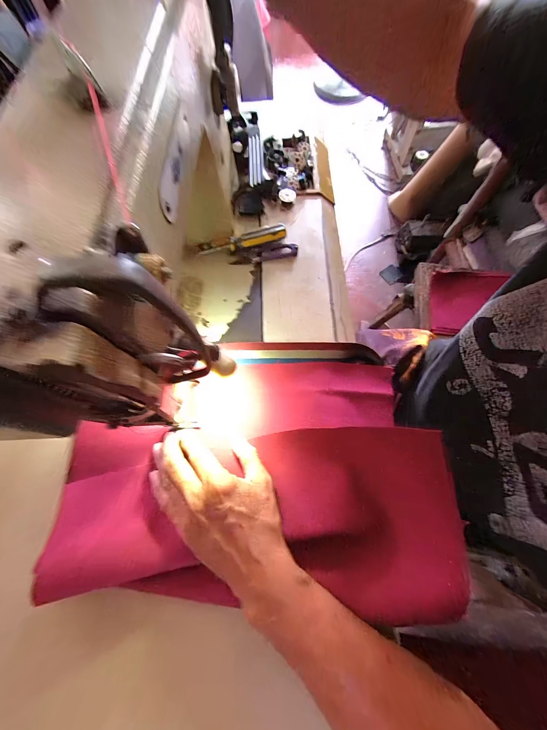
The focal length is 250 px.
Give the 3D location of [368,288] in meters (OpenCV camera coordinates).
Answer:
(0.472, -0.380, 1.253)

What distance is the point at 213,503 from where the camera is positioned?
20.8 cm

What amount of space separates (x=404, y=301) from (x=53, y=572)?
93.9 centimetres

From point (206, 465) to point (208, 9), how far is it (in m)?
0.463

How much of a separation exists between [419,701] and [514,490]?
19.0 cm

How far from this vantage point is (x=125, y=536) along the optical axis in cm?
22.8

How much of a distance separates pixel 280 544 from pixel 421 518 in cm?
12.3

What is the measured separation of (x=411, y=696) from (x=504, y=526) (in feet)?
0.558

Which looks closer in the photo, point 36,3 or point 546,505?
point 546,505

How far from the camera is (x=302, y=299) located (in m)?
0.347

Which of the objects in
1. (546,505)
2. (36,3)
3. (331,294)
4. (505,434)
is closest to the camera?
(546,505)

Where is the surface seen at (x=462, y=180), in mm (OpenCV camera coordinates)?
(949, -923, 1268)

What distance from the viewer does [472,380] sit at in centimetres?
28.9

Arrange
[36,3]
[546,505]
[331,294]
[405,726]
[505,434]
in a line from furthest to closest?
[36,3] > [331,294] > [505,434] > [546,505] > [405,726]

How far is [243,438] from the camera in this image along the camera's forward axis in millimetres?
272

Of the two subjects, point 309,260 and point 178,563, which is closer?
point 178,563

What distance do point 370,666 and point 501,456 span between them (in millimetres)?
227

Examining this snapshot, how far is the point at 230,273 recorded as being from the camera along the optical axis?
36.8 cm

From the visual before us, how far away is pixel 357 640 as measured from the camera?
0.185 m

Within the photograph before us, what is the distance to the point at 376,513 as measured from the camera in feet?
0.746

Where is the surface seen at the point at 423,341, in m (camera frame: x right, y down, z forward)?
(0.271, -0.042, 0.459)

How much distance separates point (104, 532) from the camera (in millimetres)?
227
